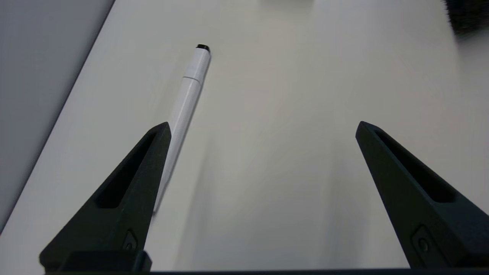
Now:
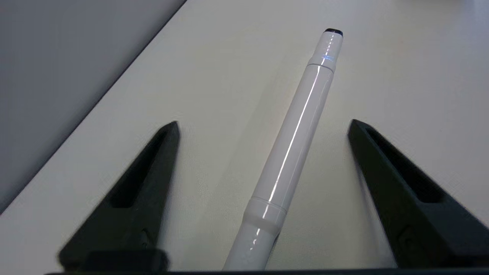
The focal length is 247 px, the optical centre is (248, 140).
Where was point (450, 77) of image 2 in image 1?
[286, 67]
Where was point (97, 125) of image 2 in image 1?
[65, 132]
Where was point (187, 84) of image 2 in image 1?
[117, 95]
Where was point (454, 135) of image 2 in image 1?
[279, 109]
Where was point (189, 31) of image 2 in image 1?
[113, 50]
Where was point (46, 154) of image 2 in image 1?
[39, 155]
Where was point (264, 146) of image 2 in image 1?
hidden
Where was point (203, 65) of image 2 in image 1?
[126, 79]
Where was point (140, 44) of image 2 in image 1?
[79, 67]
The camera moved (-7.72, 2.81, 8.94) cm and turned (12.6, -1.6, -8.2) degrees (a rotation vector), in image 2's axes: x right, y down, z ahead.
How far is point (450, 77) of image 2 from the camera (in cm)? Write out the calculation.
Same point in image 1: (286, 67)
Lens distortion: small
With the camera's turn undone = (286, 67) rotated by (-12.6, 1.6, 8.2) degrees = (297, 129)
Shift in x = 297 - 450 = -153 px
Pixels from centre = 297 - 248 = 49 px
Depth = (focal length · move right - pixels from centre · move ahead) / shift = (247 · (-7.72) - 49 · 8.94) / (-153) = (-1906.84 - 438.06) / (-153) = -2344.9 / (-153) = 15.3 cm
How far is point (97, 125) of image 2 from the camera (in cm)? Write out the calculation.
Same point in image 1: (65, 132)
Lens distortion: small
With the camera's turn undone = (65, 132) rotated by (-12.6, 1.6, 8.2) degrees = (74, 161)
Shift in y = 161 - 125 = 36 px
Pixels from centre = 161 - 140 = 21 px
Depth = (focal length · move down - pixels from centre · move ahead) / shift = (247 · 2.81 - 21 · 8.94) / 36 = (694.07 - 187.74) / 36 = 506.33 / 36 = 14.1 cm
